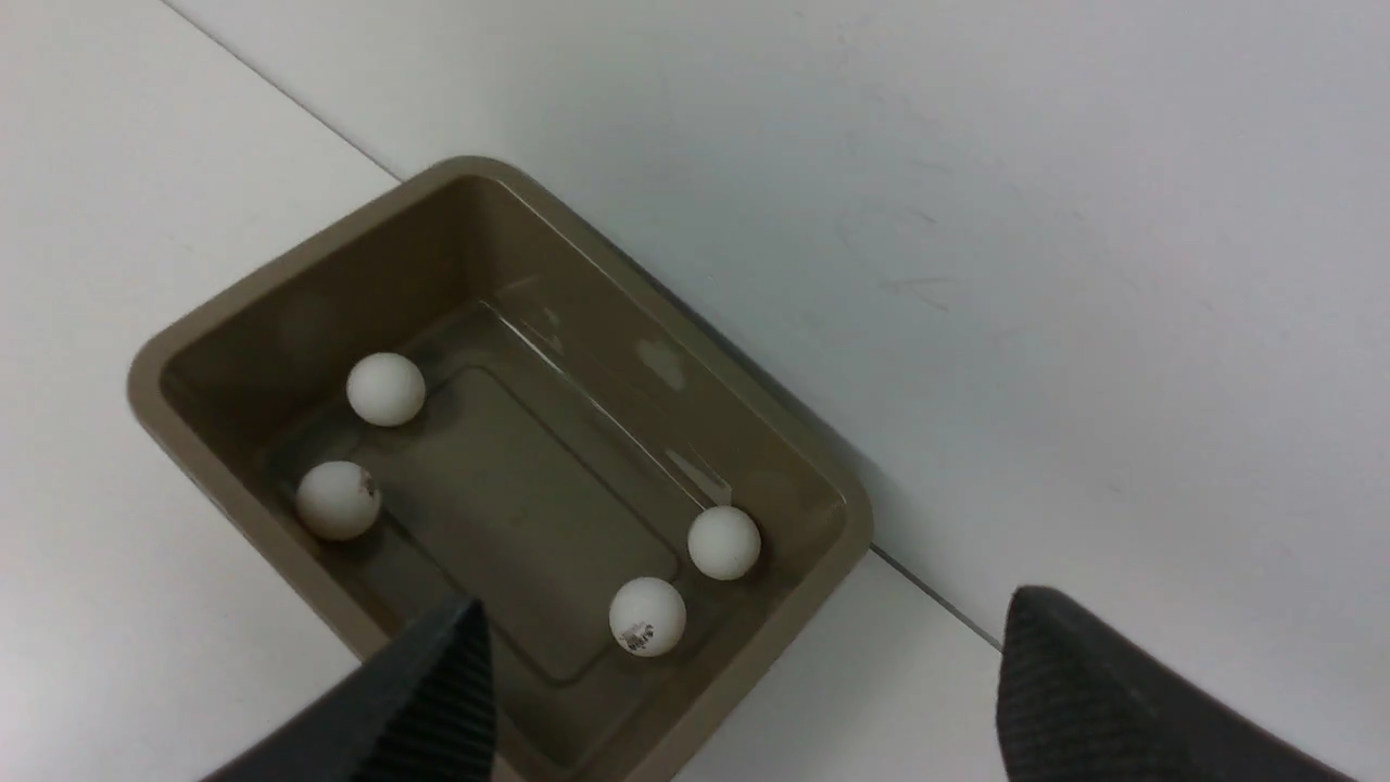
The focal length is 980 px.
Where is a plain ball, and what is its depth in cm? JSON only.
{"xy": [383, 378], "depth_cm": 53.3}
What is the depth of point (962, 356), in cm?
44.3
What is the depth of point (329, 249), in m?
0.50
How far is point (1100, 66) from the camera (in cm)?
31.1
